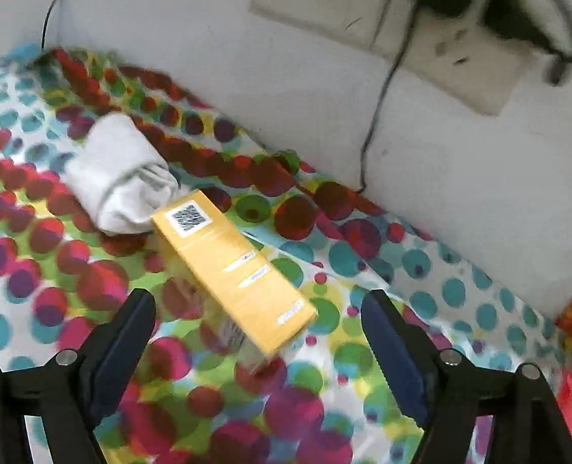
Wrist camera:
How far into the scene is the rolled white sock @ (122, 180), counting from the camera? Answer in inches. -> 6.1 inches.
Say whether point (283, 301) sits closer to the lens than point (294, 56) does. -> Yes.
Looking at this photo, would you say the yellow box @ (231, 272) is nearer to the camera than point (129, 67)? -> Yes.
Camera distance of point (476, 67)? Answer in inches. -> 5.2 inches.
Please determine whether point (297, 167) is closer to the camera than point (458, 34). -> No.
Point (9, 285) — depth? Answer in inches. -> 5.4 inches.
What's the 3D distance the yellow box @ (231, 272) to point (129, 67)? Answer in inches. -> 9.4 inches.
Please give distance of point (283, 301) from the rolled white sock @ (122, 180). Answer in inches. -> 4.3 inches.
